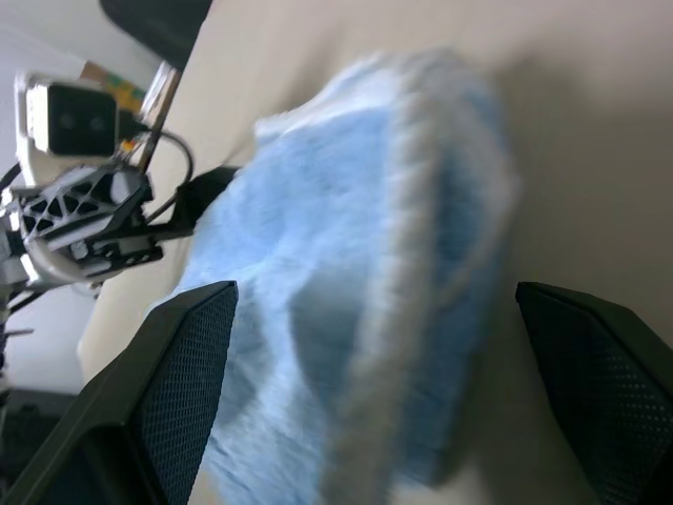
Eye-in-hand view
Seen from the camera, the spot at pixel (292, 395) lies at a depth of 0.097 m.
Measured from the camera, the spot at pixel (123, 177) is 0.211 m away.
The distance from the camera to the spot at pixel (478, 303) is 0.092 m.
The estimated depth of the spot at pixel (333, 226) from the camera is 0.104 m.
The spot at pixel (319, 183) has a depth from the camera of 0.115 m.
